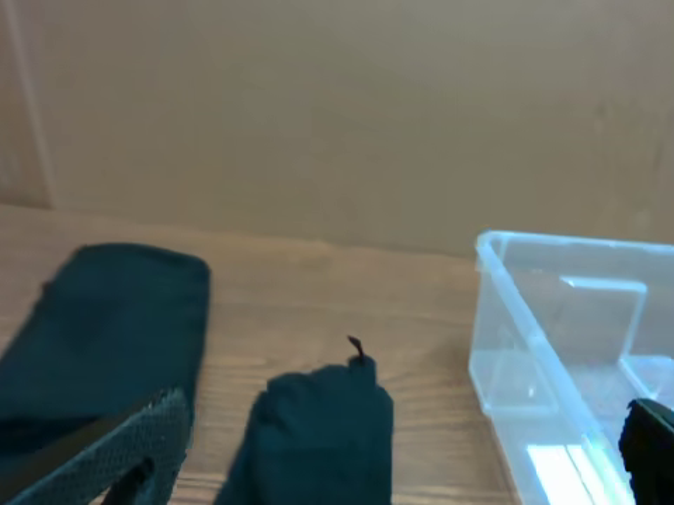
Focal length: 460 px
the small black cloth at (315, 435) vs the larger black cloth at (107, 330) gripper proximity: The small black cloth.
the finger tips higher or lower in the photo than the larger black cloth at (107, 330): Lower.
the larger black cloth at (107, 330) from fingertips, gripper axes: Left 23.3 cm, down 13.9 cm and forward 22.2 cm.
